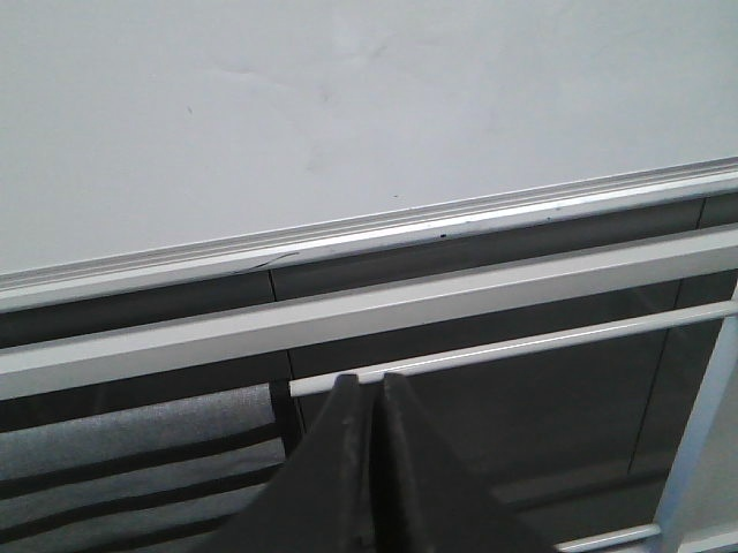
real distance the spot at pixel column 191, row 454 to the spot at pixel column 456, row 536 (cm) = 31.8
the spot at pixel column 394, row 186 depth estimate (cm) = 26.9
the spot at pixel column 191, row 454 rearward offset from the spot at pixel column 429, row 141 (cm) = 8.8
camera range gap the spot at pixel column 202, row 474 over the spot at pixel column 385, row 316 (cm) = 5.0
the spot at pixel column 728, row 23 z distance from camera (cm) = 25.2
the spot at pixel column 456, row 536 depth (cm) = 6.4
